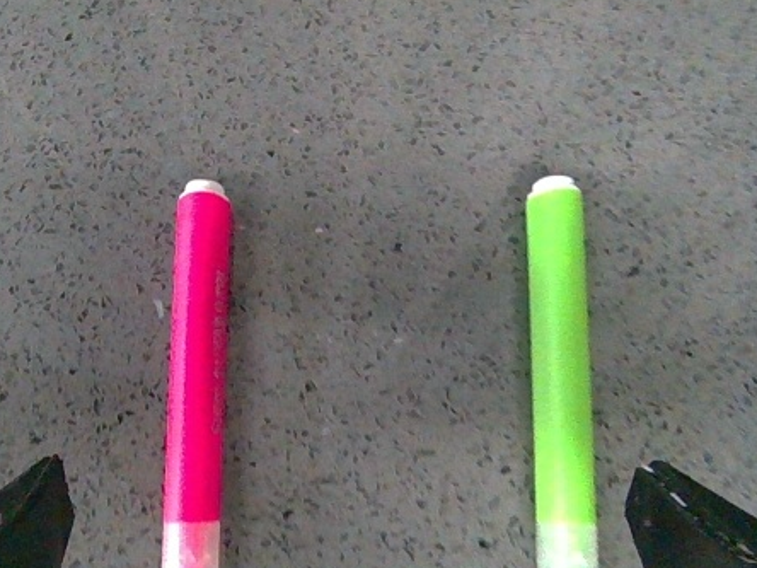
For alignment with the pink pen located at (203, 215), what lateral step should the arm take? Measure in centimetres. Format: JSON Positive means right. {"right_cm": -3.1}
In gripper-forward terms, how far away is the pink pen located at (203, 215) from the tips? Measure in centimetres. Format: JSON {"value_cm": 10.7}
